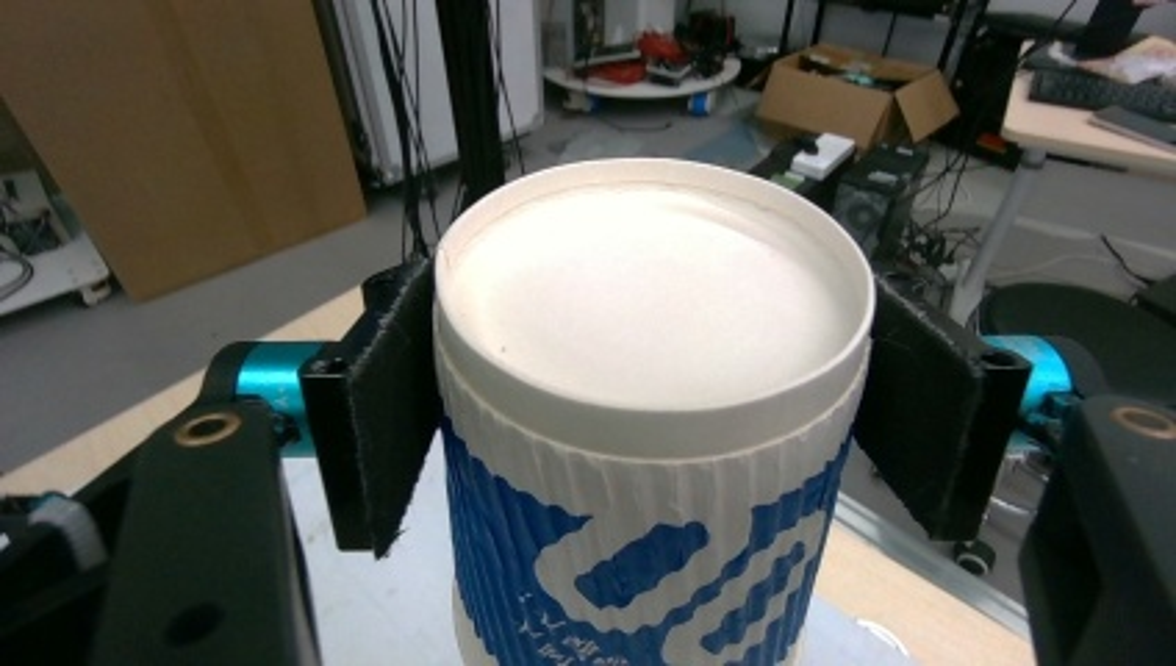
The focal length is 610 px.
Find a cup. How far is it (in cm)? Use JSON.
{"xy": [655, 312], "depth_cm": 8.2}
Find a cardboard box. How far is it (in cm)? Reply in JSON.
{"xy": [811, 104], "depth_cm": 228.6}
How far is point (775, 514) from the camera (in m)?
0.075
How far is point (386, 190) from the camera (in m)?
2.266
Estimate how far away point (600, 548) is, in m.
0.075
